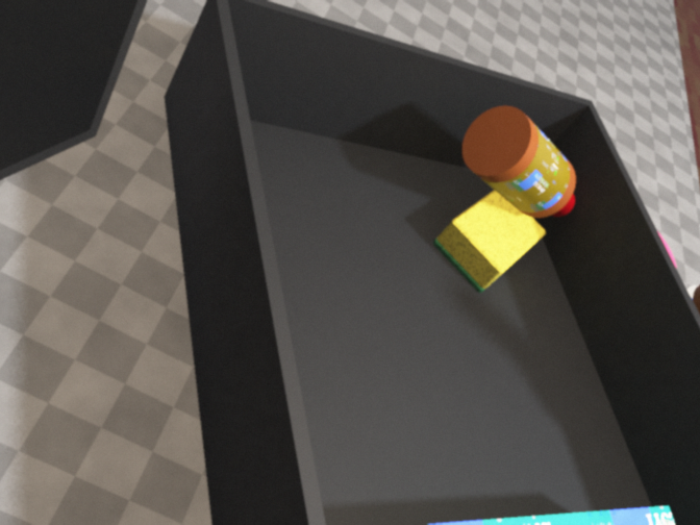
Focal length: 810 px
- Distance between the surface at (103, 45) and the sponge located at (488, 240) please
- 39.5 cm.
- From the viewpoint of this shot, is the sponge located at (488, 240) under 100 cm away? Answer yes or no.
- Yes.
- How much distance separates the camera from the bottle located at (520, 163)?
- 66.9 cm.
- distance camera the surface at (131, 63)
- 69.4 cm.
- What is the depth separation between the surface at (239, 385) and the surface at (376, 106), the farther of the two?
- 25.6 cm.
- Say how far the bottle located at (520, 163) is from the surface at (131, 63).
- 34.0 cm.
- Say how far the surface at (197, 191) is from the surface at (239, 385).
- 16.9 cm.
